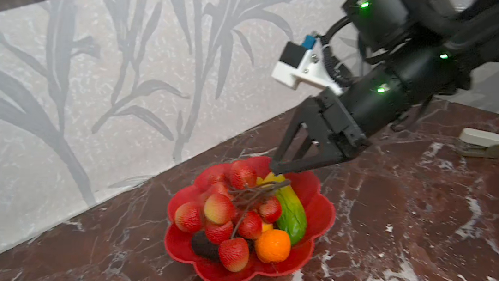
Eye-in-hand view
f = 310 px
Does the small orange ball span more than 10 centimetres in width? Answer yes or no.

No

Horizontal direction for moving the red scalloped fruit bowl at [181, 240] to the small orange ball? (left/right)

Right

